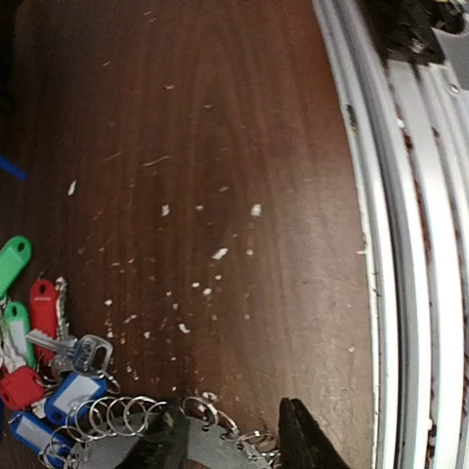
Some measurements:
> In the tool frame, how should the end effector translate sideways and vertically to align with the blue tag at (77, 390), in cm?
left by 8.9cm, down by 5.6cm
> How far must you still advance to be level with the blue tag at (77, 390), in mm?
about 46mm
